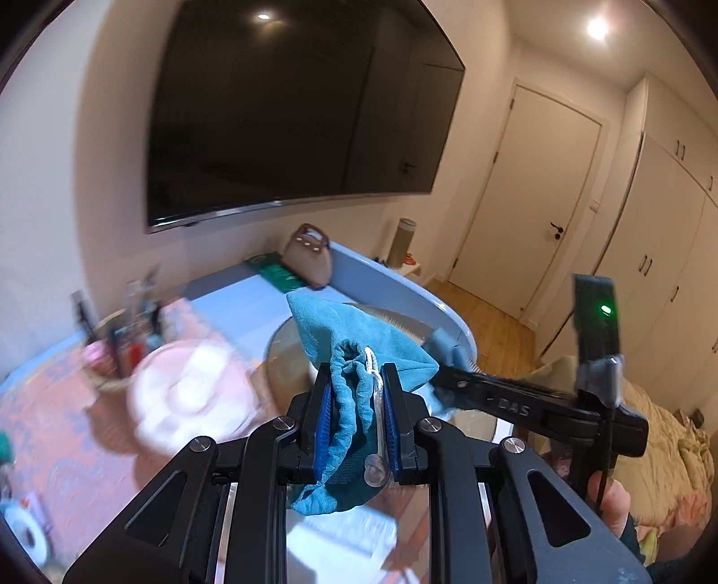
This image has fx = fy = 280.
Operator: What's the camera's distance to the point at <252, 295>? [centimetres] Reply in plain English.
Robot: Looking through the camera, the point at <252, 295> is about 47.6 cm away.
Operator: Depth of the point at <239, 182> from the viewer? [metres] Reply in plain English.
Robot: Along the camera's viewing axis, the point at <239, 182> is 0.327 m out.
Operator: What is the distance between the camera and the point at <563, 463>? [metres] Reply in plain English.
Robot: The point at <563, 463> appears at a camera distance of 0.122 m.
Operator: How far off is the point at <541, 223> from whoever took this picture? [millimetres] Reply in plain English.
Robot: The camera sees the point at <541, 223> at a depth of 1954 mm.
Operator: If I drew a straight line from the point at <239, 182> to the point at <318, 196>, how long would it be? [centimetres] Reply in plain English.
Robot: The segment joining the point at <239, 182> and the point at <318, 196> has a length of 18.3 cm.
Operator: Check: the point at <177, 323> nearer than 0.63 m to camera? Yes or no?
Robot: Yes.
